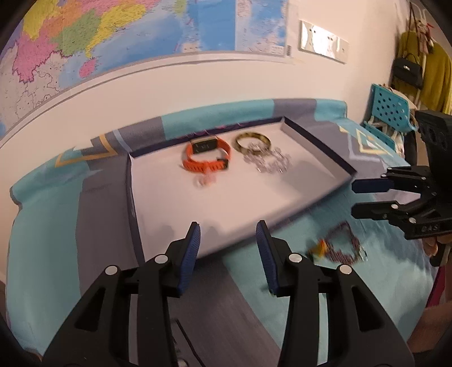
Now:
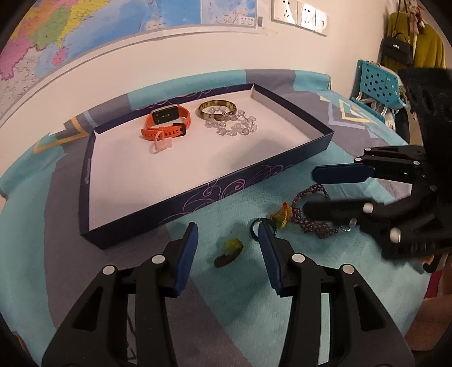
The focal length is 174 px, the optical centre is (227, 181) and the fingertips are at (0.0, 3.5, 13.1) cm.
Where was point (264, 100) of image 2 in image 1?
[293, 133]
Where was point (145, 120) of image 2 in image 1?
[185, 150]
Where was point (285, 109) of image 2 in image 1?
[313, 145]
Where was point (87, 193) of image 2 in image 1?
[137, 226]
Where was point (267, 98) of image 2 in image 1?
[295, 132]
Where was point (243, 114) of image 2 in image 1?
[279, 151]
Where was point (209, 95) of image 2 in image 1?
[243, 126]
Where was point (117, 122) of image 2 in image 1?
[153, 148]
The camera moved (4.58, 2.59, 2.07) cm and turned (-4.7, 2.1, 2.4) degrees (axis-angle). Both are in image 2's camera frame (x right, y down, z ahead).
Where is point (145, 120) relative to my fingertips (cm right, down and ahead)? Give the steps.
In image 1: (185, 150)
Lens distortion: too large to triangulate
Estimated depth ≈ 21.6 cm
Right of the camera ≈ -11.5 cm
Down from the camera ≈ -8.6 cm
From the fingertips = (right, down, depth) - fingertips = (-11.5, -8.6, 21.6) - (0.0, 3.5, 13.1) = (-11.5, -12.1, 8.5) cm
Would closing now pinch that exact spot? no
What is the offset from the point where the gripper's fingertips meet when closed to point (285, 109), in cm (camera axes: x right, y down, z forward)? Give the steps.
In image 1: (313, 145)
Lens distortion: too large to triangulate
Estimated depth ≈ 25.4 cm
Right of the camera ≈ 9.5 cm
Down from the camera ≈ -11.7 cm
From the fingertips = (right, down, depth) - fingertips = (9.5, -11.7, 25.4) - (0.0, 3.5, 13.1) = (9.5, -15.2, 12.3) cm
Would closing now pinch that exact spot? no
